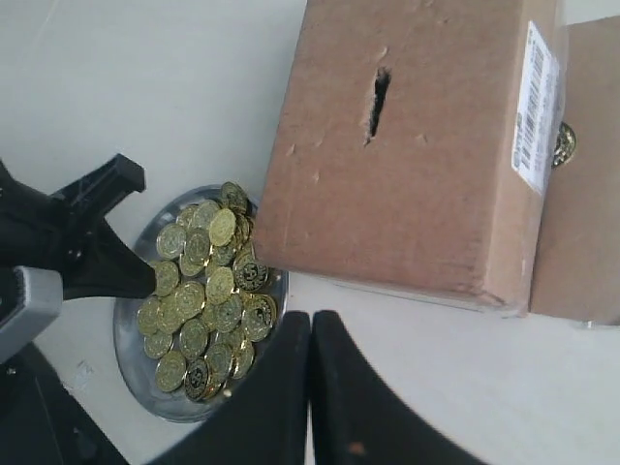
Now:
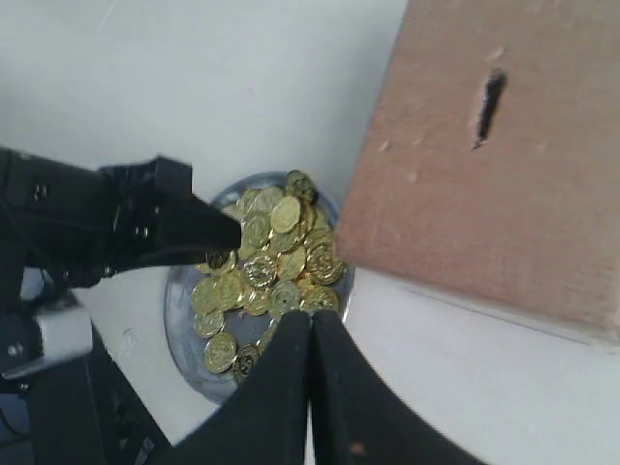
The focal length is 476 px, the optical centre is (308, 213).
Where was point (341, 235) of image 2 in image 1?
[257, 240]
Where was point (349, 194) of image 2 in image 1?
[261, 199]
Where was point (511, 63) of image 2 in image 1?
[394, 61]
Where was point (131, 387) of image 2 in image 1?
[88, 418]
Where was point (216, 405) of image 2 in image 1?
[171, 424]
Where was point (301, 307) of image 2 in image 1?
[243, 317]
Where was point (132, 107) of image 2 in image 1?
[71, 137]
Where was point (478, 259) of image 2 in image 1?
[374, 247]
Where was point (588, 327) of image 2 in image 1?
[469, 298]
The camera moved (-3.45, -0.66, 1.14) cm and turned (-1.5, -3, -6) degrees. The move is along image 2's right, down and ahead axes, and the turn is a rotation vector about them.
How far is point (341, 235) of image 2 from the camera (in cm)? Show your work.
Match in image 1: (257, 240)
Lens distortion: small
Without the rotation = (257, 240) rotated by (1.5, 3, 6) degrees = (280, 223)
Shift in x = 280 - 341 = -61 px
Pixels from centre = 280 - 308 = -28 px
Depth = (focal length * move right - pixels from centre * move ahead) / shift = (476 * (-3.45) - (-28) * 1.14) / (-61) = (-1642.2 - (-31.92)) / (-61) = -1610.28 / (-61) = 26.4 cm
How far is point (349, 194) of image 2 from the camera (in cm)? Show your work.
Match in image 1: (261, 199)
Lens distortion: small
Without the rotation = (261, 199) rotated by (1.5, 3, 6) degrees = (288, 183)
Shift in x = 288 - 349 = -61 px
Pixels from centre = 288 - 308 = -20 px
Depth = (focal length * move right - pixels from centre * move ahead) / shift = (476 * (-3.45) - (-20) * 1.14) / (-61) = (-1642.2 - (-22.8)) / (-61) = -1619.4 / (-61) = 26.5 cm
